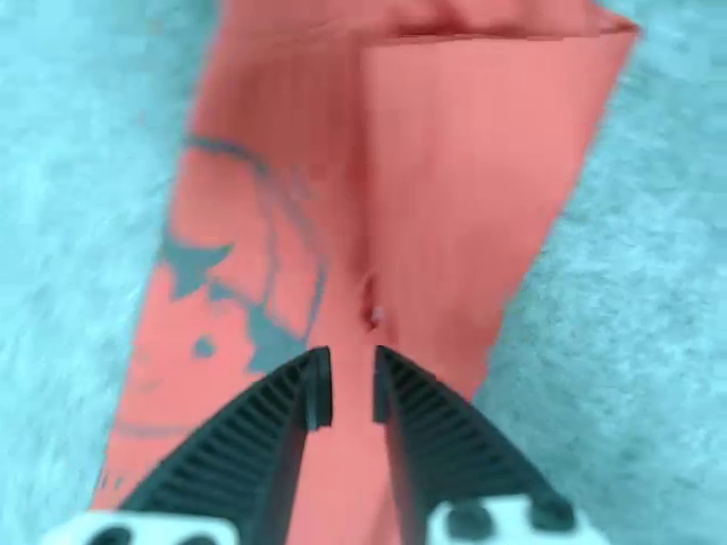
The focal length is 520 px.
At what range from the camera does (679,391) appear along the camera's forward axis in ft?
0.614

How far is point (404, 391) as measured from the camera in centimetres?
11.1

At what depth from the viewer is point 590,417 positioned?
0.634ft

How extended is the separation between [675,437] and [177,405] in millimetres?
193

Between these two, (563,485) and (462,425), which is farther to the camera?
(563,485)

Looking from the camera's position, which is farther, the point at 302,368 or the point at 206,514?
the point at 302,368

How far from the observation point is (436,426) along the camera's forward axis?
3.87 inches

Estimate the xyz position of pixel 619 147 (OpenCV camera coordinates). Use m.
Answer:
(0.078, -0.035, 0.153)

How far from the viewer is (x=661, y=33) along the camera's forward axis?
0.460 ft

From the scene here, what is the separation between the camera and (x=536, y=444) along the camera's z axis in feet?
0.654

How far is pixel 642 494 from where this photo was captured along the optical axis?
0.208 metres

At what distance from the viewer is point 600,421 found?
0.636ft

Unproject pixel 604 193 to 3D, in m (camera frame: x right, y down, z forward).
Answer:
(0.077, -0.023, 0.159)

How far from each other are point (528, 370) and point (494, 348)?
1.5 centimetres

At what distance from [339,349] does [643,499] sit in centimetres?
13.8

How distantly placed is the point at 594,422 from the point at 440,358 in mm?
63

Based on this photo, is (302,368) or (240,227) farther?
(240,227)
